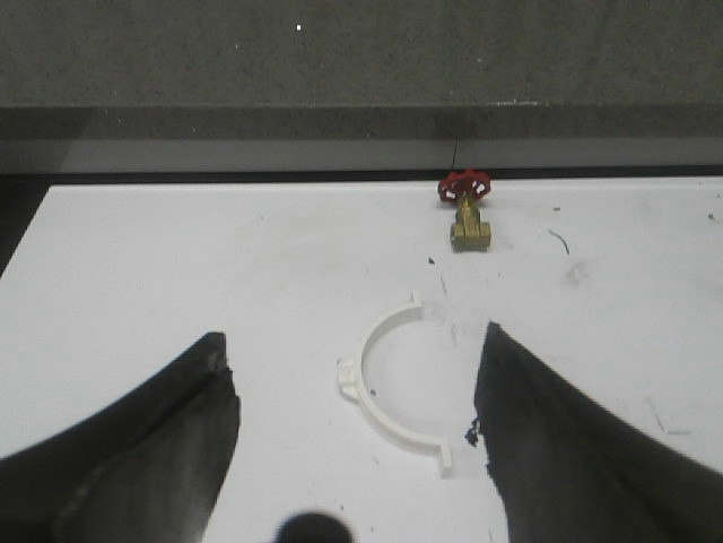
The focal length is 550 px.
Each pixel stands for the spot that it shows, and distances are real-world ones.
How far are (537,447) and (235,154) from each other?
510 millimetres

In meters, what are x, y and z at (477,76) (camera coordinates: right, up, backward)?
(0.112, 0.166, -0.543)

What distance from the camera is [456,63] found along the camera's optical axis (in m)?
0.560

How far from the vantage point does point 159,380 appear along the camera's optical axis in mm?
95

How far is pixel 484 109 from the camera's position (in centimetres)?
51.5

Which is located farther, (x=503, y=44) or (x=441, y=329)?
(x=503, y=44)

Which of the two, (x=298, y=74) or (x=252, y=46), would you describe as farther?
(x=252, y=46)

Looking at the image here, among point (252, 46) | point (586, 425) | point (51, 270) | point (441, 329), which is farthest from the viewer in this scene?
point (252, 46)

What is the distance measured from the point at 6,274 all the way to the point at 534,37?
1.838ft

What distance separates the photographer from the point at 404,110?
51.7 cm

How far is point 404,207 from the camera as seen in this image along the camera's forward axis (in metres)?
0.555

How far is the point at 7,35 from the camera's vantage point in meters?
0.602

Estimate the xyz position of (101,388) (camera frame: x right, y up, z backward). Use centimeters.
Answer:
(-19.8, -10.8, -42.3)

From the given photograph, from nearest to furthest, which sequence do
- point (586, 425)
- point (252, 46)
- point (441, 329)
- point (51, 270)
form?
point (586, 425) → point (441, 329) → point (51, 270) → point (252, 46)

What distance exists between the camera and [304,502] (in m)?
0.367

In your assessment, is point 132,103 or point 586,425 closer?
point 586,425

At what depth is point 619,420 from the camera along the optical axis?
0.085m

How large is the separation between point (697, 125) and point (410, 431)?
1.294 feet

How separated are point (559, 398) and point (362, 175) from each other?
50.7 cm

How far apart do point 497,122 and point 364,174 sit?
146 millimetres

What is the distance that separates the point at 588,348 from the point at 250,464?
27.2 cm

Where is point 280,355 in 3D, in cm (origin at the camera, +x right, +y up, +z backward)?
(-6.5, -8.7, -44.2)

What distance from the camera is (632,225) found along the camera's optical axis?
53.3 centimetres
